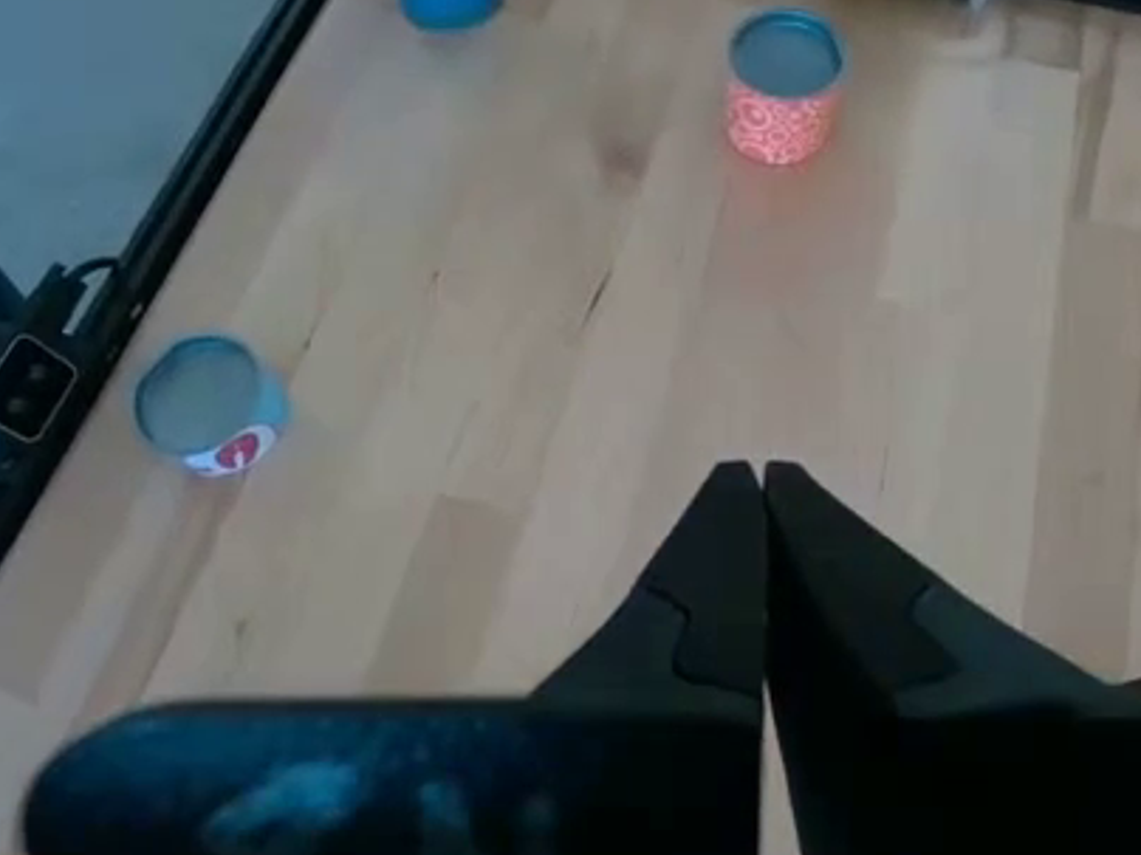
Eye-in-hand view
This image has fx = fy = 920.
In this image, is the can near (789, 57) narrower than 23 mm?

No.

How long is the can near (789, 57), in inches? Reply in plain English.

From one end to the other, the can near (789, 57) is roughly 3.3 in.

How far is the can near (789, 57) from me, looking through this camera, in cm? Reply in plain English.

In this image, the depth of the can near (789, 57) is roughly 49.5 cm.

